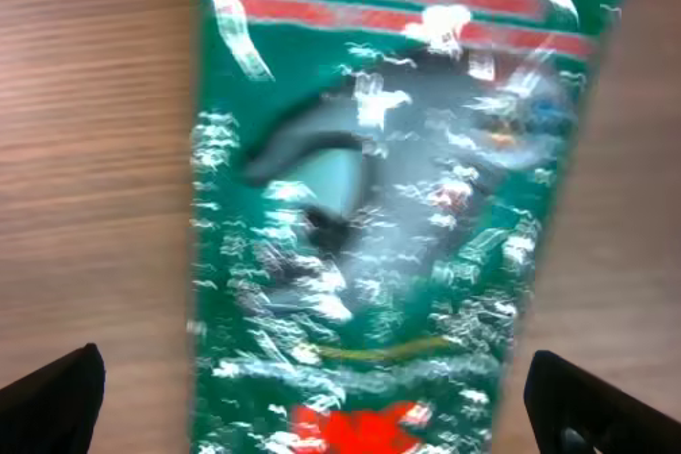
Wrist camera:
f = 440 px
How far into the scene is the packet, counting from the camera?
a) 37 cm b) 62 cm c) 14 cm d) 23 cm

c

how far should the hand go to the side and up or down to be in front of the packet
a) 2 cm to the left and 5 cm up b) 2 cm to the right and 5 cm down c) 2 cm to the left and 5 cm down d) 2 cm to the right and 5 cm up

d

